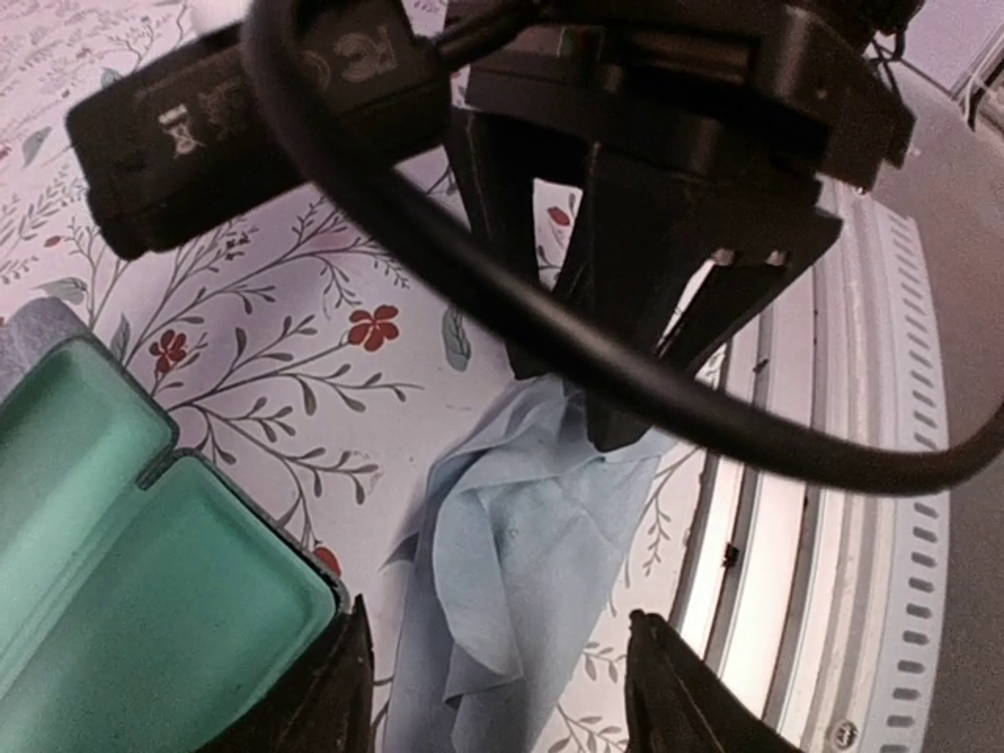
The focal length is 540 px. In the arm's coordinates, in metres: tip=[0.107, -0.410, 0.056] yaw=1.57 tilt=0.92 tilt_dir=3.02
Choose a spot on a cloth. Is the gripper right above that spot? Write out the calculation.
Cloth: pixel (531, 518)
Spot straight below the gripper: (472, 633)
Error right in the image ≈ 0.017 m
Error up in the image ≈ 0.034 m
Image right, in the arm's axes = (cos(yaw), sin(yaw)) = (cos(1.57), sin(1.57)) = (0.001, 1.000)
Image up, in the arm's axes = (-sin(yaw), cos(yaw)) = (-1.000, 0.001)
Move = error right * image right + error up * image up = 0.017 * (0.001, 1.000) + 0.034 * (-1.000, 0.001) = (-0.034, 0.017) m
New position = tip + move = (0.107, -0.410) + (-0.034, 0.017) = (0.073, -0.393) m
Distance to move = sqrt((-0.034)^2 + 0.017^2) = 0.038 m
Lined up (within 0.02 m)? 0.038 >= 0.02, so no
